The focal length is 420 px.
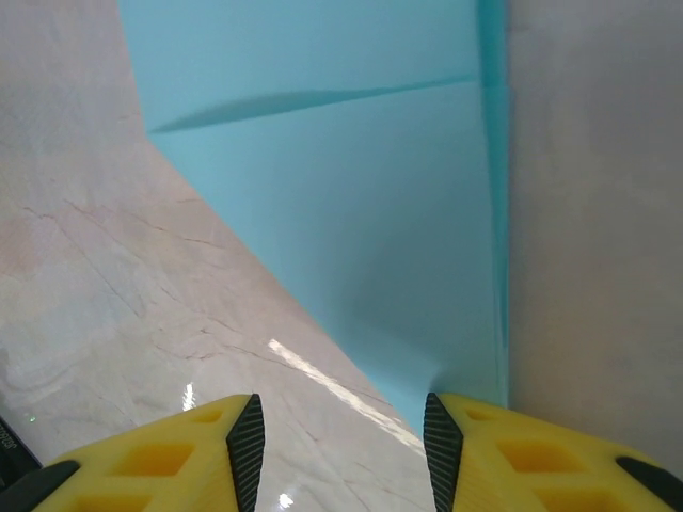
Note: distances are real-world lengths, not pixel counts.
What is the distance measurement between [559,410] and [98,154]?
5.96 inches

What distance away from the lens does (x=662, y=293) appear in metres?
0.065

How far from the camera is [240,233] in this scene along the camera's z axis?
113 mm

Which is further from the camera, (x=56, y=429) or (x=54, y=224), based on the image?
(x=56, y=429)

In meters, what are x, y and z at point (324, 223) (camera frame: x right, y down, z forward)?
(-0.003, -0.008, 0.097)

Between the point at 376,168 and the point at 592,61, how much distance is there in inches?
1.56

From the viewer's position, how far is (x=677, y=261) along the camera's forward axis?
6.3 cm

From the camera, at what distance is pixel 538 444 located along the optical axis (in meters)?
0.069

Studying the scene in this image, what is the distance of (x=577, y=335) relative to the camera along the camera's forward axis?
0.074 meters

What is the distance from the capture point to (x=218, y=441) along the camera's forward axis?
0.069 metres

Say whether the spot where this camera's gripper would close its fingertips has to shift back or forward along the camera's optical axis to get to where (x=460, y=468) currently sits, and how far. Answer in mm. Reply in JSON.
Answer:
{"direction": "back", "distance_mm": 25}

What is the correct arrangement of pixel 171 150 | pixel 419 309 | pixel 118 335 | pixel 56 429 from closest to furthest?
1. pixel 419 309
2. pixel 171 150
3. pixel 118 335
4. pixel 56 429

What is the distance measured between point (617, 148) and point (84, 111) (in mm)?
149

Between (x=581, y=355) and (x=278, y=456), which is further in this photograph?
(x=278, y=456)

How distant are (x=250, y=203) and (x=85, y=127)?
0.249 ft

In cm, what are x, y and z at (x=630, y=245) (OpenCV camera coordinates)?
(4.6, -0.2, 6.5)

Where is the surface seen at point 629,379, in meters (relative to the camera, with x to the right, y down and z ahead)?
(0.050, 0.021, 0.071)

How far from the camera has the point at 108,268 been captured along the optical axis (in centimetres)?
16.1

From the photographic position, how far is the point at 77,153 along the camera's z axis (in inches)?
5.82

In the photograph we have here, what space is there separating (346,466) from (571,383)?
6.9 centimetres

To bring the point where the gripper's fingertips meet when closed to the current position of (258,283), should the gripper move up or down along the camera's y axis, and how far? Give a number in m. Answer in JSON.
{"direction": "up", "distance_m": 0.028}

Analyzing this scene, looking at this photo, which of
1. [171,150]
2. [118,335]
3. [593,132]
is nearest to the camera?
[593,132]

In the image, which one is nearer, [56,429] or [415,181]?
[415,181]

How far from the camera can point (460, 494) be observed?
0.223 feet

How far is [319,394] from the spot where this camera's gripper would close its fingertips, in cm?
2.4

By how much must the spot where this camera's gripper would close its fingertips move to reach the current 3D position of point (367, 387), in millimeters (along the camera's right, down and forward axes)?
(6, -2, 12)

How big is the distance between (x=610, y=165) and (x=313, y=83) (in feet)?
0.186
